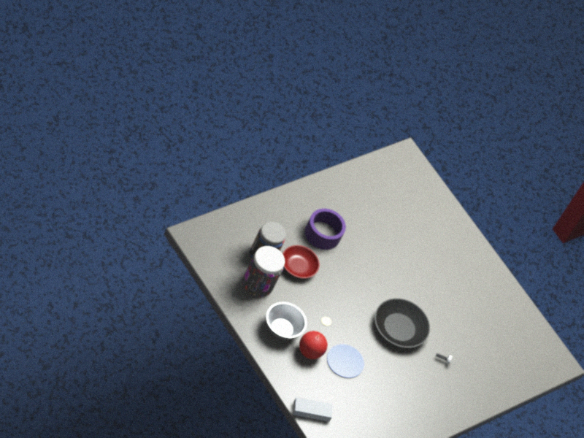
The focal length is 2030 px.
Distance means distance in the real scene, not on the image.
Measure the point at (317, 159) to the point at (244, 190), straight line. Roughly 29 cm
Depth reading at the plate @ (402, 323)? Roughly 503 cm
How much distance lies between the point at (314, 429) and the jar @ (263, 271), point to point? Roughly 40 cm
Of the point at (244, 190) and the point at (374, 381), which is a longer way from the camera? The point at (244, 190)
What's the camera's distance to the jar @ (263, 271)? Roughly 487 cm
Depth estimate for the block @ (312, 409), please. Roughly 478 cm
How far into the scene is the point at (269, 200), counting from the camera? Roughly 514 cm
